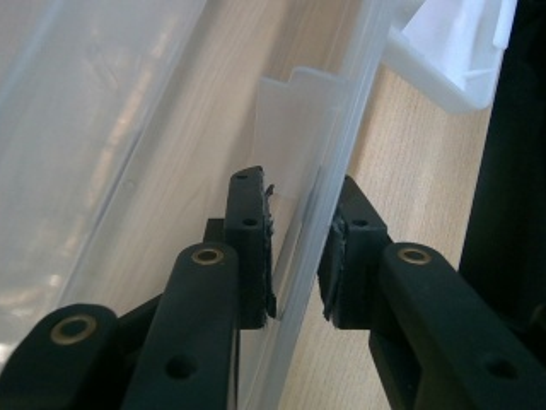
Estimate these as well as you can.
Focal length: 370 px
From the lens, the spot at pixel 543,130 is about 212mm away.
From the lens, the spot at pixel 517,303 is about 200mm away.
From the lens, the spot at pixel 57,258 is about 163mm away.
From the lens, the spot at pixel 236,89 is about 186mm away.
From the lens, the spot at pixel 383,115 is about 190mm away.
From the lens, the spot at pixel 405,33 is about 108mm away.
